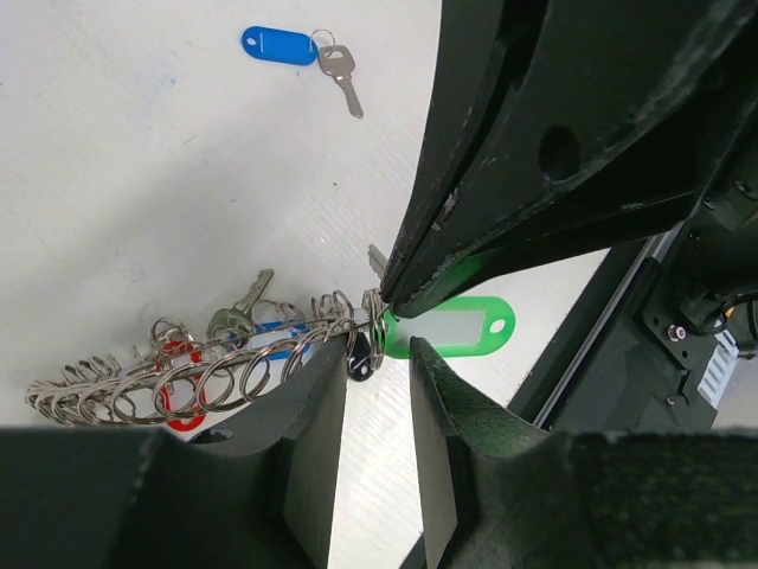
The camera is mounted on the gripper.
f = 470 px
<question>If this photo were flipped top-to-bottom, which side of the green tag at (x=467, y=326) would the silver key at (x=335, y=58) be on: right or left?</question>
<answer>Left.</answer>
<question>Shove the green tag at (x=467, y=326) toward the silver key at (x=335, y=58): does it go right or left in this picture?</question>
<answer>Left.</answer>
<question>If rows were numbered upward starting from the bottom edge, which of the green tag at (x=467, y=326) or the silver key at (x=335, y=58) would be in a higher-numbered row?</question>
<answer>The silver key.</answer>
